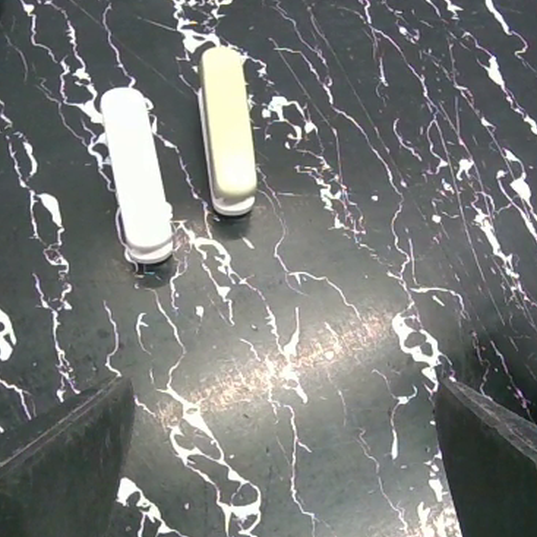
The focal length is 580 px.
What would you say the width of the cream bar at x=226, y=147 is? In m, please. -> 0.032 m
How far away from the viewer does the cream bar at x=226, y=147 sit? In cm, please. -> 36.9 cm
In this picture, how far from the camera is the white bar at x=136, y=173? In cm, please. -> 35.1 cm
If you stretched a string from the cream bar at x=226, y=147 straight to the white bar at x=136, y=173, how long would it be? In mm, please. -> 60 mm
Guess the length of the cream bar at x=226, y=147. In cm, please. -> 11.3 cm
